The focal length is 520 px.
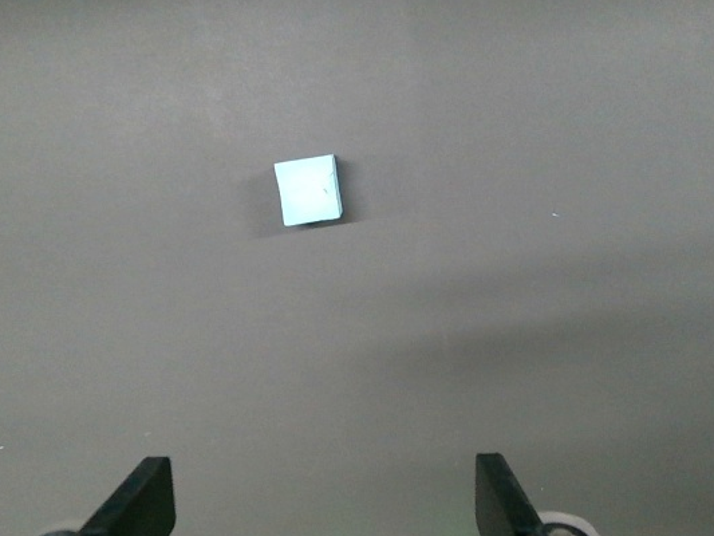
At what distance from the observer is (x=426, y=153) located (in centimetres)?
56.0

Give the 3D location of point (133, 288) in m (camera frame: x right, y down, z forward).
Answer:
(-0.254, 0.024, 0.589)

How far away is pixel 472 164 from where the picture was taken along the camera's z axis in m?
0.56

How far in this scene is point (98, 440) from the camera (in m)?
0.62

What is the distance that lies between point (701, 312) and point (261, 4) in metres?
0.59

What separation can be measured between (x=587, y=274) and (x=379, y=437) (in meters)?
0.31

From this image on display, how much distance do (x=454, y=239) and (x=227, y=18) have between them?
1.081 feet

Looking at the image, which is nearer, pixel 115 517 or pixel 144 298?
pixel 115 517

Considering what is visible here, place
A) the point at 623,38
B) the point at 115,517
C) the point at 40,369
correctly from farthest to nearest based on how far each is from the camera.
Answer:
the point at 40,369 > the point at 623,38 > the point at 115,517

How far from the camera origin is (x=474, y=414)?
2.013 feet

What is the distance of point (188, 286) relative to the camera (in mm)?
588

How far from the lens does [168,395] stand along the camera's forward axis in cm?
61.2

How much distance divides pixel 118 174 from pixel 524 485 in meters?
0.60

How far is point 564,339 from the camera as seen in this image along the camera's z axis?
59.6 centimetres

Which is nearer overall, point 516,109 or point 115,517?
point 115,517

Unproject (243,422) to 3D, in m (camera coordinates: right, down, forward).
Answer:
(-0.137, 0.187, 0.618)

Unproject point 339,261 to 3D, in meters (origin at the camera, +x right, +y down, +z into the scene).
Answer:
(-0.019, -0.006, 0.583)

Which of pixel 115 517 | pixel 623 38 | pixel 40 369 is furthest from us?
pixel 40 369

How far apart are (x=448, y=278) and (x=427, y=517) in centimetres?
31.0

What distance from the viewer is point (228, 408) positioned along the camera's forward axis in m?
0.61

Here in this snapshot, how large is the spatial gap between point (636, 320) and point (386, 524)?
1.287 feet

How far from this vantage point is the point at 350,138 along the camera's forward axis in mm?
559
